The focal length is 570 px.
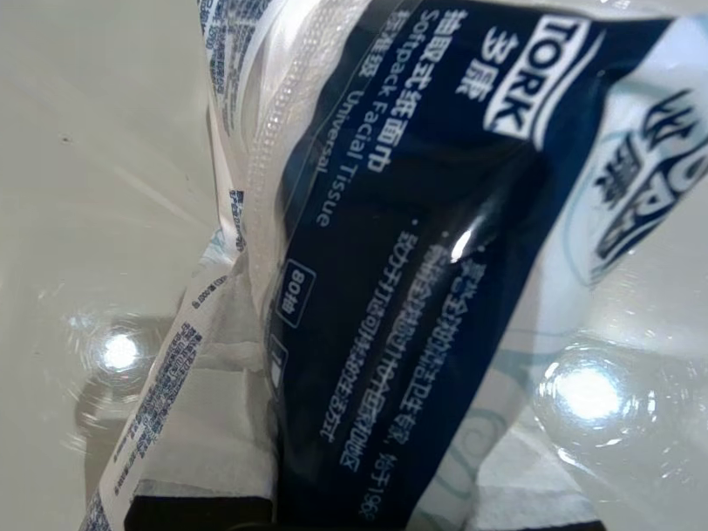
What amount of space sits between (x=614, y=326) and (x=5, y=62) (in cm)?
24.2

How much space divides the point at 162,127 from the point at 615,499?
0.622 ft

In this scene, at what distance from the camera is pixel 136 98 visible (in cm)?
20.7

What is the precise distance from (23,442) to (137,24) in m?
0.163

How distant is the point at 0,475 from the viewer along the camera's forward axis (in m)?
0.187

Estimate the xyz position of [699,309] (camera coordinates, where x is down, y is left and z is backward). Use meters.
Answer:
(0.013, -0.098, -0.175)

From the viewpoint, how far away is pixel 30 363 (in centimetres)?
19.3

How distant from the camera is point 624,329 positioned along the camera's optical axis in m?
0.176

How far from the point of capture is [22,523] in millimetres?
184

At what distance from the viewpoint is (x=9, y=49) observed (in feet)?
0.710

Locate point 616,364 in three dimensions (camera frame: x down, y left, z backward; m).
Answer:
(0.029, -0.076, -0.175)

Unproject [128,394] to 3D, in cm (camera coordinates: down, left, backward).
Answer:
(4.5, 7.9, -18.8)

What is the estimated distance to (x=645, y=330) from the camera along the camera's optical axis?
175 millimetres

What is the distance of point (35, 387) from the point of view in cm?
19.1

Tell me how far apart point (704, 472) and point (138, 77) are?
22.4 centimetres

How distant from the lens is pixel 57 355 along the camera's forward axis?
19.3cm

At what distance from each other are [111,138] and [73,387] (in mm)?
93

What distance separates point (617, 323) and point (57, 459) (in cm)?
18.9
